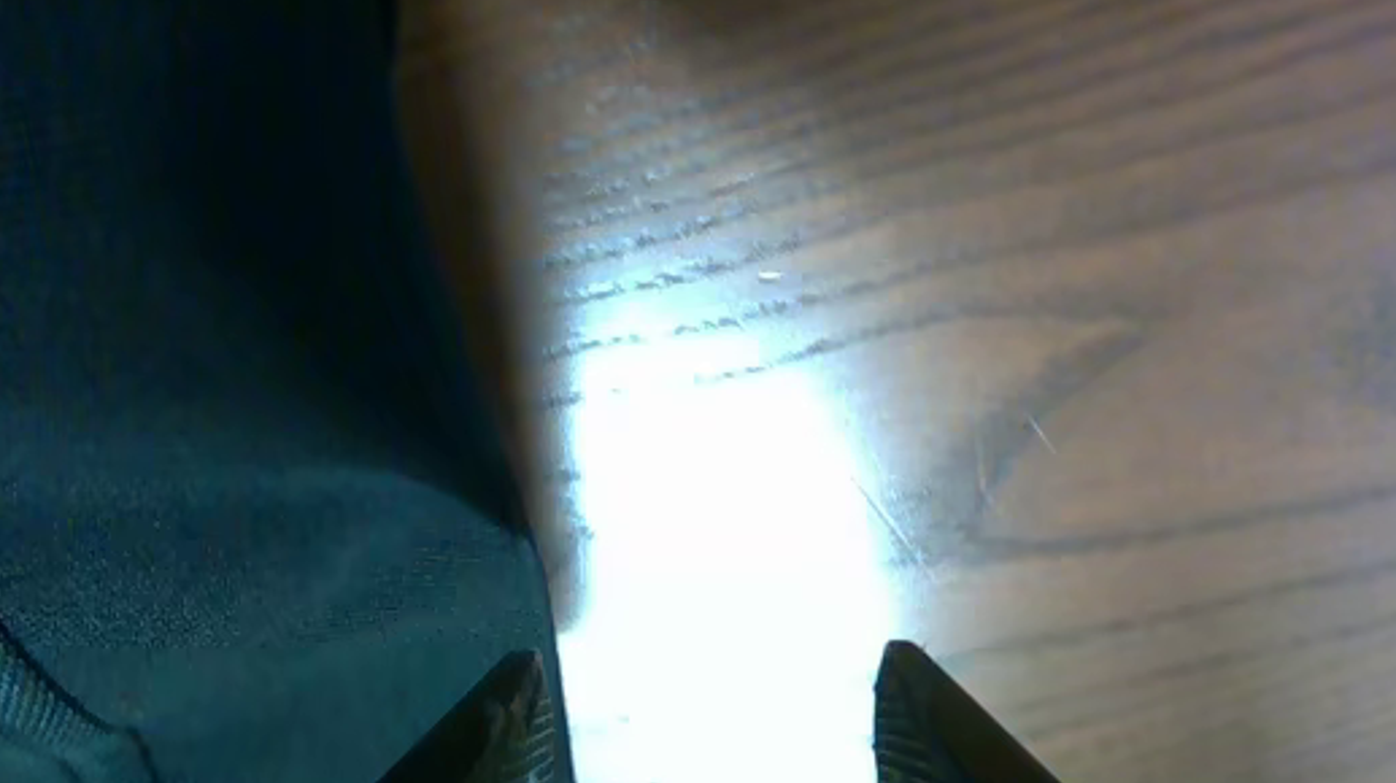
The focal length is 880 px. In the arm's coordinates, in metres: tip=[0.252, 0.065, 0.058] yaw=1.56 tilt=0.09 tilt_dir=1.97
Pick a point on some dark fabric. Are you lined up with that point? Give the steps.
Dark fabric: at (195, 573)
Going straight down, the gripper lands at: (675, 436)
Gap right in the image ≈ -0.089 m
Gap up in the image ≈ -0.022 m
Image right, in the arm's axes = (cos(yaw), sin(yaw)) = (cos(1.56), sin(1.56)) = (0.011, 1.000)
Image up, in the arm's axes = (-sin(yaw), cos(yaw)) = (-1.000, 0.011)
Move = gap right × image right + gap up × image up = -0.089 × (0.011, 1.000) + (-0.022) × (-1.000, 0.011) = (0.021, -0.089) m
Target = tip + move = (0.252, 0.065) + (0.021, -0.089) = (0.273, -0.024) m
Length of the move = √(0.021² + (-0.089)²) = 0.091 m
Lined up (within 0.02 m)? 0.091 ≥ 0.02, so no
